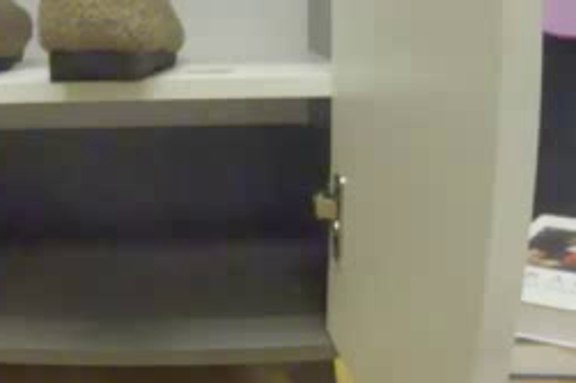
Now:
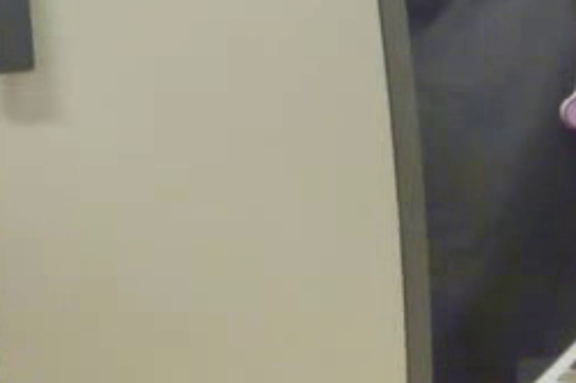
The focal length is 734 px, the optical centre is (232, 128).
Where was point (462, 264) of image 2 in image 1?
hidden
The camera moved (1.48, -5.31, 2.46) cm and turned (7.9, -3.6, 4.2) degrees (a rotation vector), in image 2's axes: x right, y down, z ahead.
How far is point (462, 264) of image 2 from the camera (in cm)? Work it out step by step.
Same point in image 1: hidden, so can't triangulate
Depth by eye ≈ 95.2 cm
